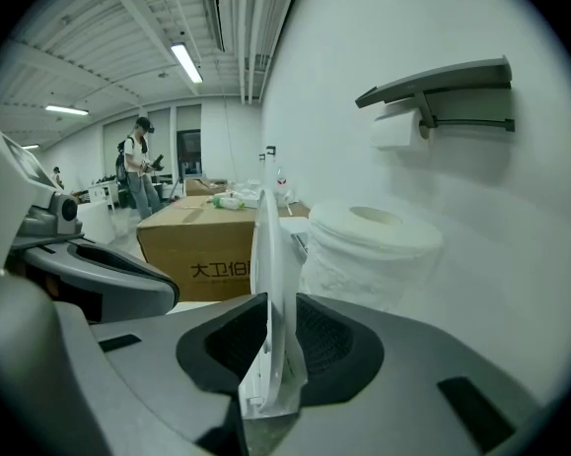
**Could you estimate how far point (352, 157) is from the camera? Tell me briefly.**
The range from the camera to point (352, 157) is 40.9 cm.

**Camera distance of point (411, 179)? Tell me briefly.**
The range from the camera to point (411, 179) is 24.3 cm.

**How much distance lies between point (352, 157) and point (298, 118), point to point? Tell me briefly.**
Measured in 3D, the distance from point (352, 157) to point (298, 118) is 64.6 cm.

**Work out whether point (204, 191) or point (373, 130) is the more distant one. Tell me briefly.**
Between point (204, 191) and point (373, 130), the object deeper in the scene is point (204, 191).

